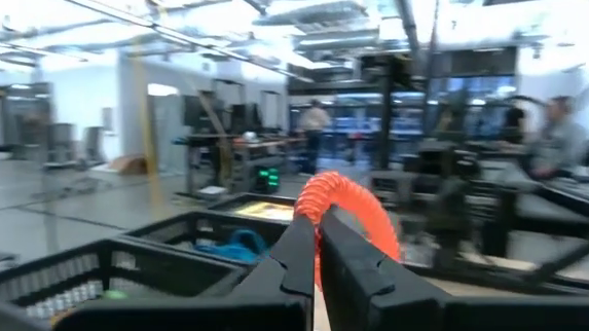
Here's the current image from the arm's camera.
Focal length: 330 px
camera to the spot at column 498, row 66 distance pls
480.8cm or so.

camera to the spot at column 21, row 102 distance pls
457.5cm or so.

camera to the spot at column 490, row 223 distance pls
97.5cm or so.

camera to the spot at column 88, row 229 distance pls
329.7cm or so.

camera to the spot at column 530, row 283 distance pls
60.7cm or so.

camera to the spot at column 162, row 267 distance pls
27.3cm or so.

